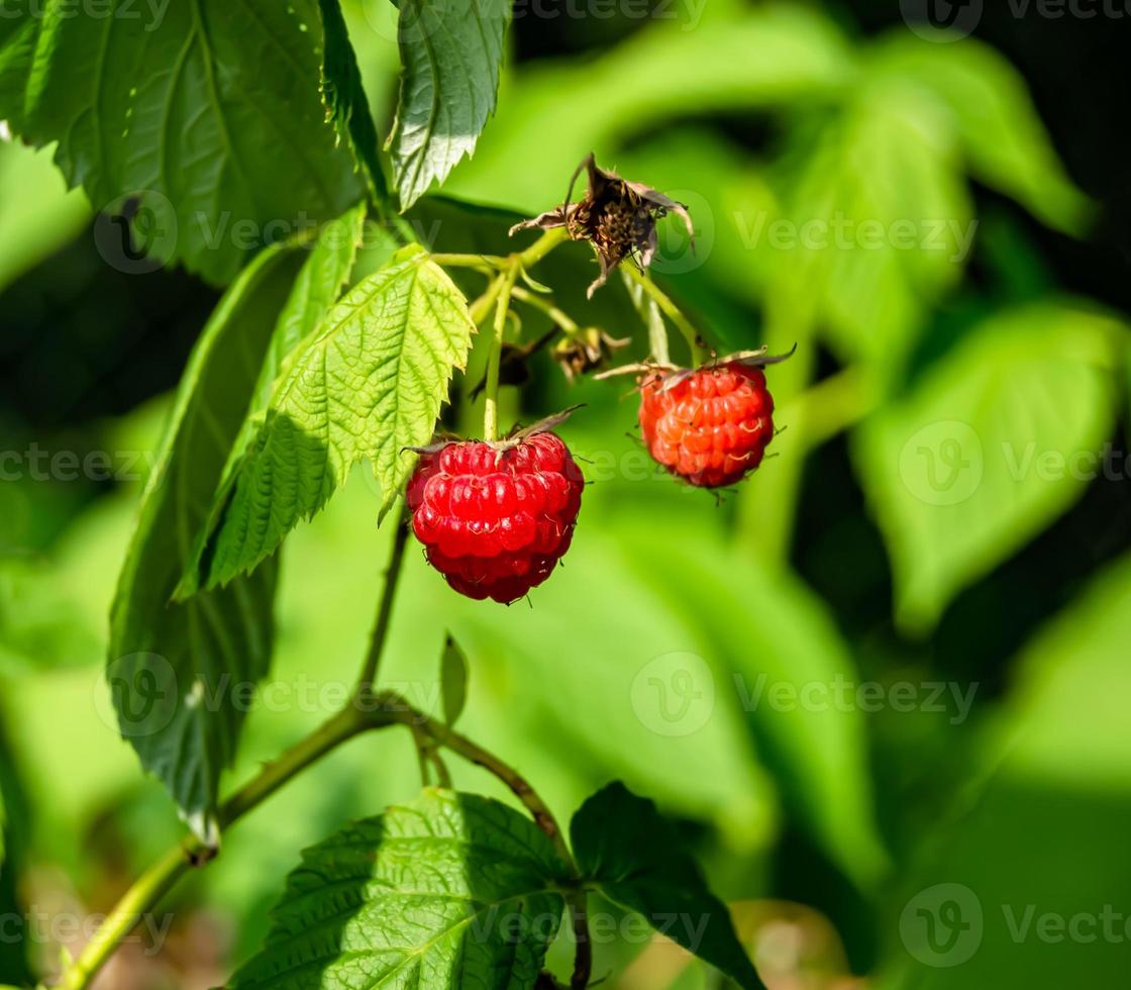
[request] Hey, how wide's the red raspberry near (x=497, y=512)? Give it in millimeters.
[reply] 18 mm
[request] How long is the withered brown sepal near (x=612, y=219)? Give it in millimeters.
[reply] Roughly 18 mm.
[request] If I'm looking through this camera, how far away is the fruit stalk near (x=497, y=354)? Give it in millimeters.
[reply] Approximately 200 mm.
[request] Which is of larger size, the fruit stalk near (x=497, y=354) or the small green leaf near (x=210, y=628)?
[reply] The small green leaf is bigger.
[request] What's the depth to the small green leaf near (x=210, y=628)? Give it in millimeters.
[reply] About 232 mm from the camera.
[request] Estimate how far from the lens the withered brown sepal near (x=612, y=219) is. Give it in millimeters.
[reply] It's 194 mm away.
